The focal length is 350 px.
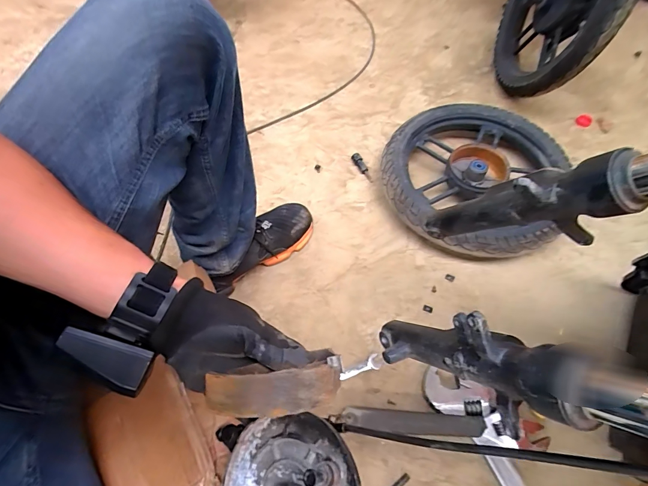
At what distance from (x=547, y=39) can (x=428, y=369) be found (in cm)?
81.8

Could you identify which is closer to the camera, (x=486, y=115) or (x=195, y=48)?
(x=195, y=48)

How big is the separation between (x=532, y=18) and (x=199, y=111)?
2.962 feet

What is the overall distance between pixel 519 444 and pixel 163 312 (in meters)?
0.521

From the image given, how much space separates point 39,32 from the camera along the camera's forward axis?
4.039 feet

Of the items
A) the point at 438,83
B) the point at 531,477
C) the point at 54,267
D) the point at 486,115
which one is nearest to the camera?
the point at 54,267

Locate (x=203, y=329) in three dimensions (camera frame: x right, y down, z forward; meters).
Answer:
(-0.100, 0.071, 0.288)

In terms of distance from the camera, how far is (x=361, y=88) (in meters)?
0.957

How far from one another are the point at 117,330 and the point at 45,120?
17.6 cm

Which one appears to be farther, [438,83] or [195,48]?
[438,83]

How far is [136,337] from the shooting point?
0.930 feet

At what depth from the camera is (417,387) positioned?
0.567 meters

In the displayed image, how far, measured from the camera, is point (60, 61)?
0.274 metres

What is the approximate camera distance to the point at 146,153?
309 mm

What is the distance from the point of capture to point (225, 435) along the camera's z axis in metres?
0.344

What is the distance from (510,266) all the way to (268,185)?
53.2 cm

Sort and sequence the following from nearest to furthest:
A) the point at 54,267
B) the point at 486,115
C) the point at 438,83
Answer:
the point at 54,267 < the point at 486,115 < the point at 438,83

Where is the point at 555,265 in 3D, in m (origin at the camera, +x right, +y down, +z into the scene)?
(0.443, 0.043, 0.668)

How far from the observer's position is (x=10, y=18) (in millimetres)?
1265

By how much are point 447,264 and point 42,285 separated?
612 mm

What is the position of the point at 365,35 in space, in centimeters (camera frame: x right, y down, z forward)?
(12.8, -64.5, 108.5)

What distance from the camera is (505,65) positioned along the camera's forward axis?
92.0 centimetres

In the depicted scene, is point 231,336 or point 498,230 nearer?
point 231,336
